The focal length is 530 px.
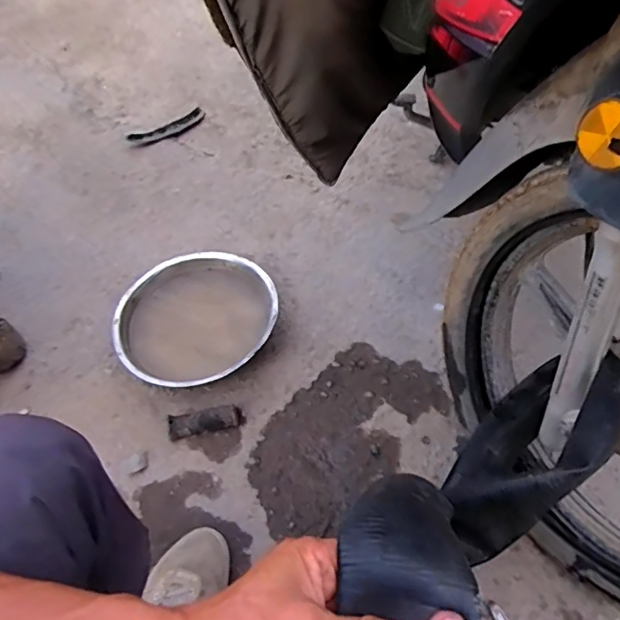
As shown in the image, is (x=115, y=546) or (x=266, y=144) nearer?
(x=115, y=546)

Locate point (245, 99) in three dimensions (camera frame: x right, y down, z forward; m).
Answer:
(-0.178, -0.581, 1.457)

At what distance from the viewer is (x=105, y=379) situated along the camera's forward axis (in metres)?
0.922

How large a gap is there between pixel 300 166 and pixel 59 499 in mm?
1022

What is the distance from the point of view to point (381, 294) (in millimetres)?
1020

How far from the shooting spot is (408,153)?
128.0 cm

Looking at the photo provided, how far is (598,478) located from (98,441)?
0.792 metres

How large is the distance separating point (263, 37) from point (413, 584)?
56.8 cm

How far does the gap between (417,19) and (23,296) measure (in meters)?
0.883

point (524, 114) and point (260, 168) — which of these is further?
point (260, 168)

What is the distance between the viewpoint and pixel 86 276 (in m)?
1.086

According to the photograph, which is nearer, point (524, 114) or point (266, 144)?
point (524, 114)

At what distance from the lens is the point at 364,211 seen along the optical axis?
1.156 metres

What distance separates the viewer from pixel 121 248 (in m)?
1.112

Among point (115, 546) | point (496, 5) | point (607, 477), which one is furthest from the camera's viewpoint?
point (607, 477)

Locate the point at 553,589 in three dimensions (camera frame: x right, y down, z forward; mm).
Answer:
(332, 381, 719)

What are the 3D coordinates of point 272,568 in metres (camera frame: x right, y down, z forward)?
(-0.021, 0.146, 0.297)

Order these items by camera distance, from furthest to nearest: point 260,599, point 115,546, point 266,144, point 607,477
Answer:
1. point 266,144
2. point 607,477
3. point 115,546
4. point 260,599

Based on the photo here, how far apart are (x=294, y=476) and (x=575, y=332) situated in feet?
1.566

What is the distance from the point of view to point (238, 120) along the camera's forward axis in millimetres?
1394

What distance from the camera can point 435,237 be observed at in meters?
1.082

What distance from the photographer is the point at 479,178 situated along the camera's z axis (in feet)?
2.085

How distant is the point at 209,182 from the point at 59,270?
39.8 cm
